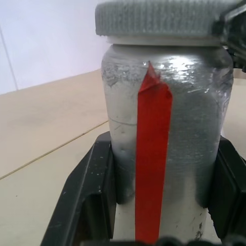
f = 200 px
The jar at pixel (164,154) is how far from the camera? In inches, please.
Approx. 2.3in
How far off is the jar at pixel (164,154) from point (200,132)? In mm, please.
Approx. 13mm
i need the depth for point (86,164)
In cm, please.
Approx. 7.0cm
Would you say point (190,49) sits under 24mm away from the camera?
No
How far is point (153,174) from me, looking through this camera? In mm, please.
Approx. 61mm
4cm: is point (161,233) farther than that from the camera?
Yes
